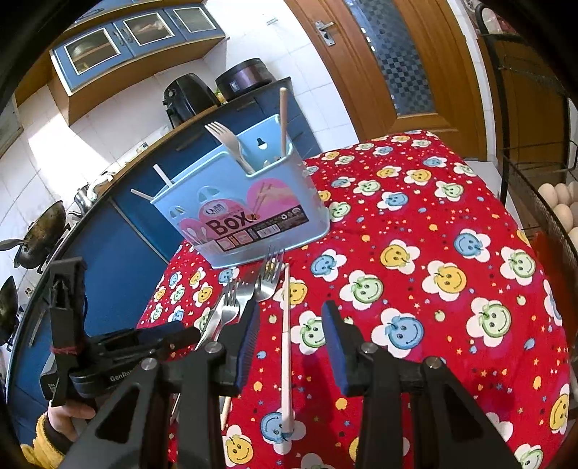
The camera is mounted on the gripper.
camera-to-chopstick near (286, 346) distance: 17.8 cm
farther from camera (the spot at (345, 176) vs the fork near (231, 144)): the spot at (345, 176)
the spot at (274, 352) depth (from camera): 18.3 cm
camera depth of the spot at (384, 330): 14.9 cm
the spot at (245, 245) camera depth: 27.9 cm
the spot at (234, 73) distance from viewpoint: 93.0 cm
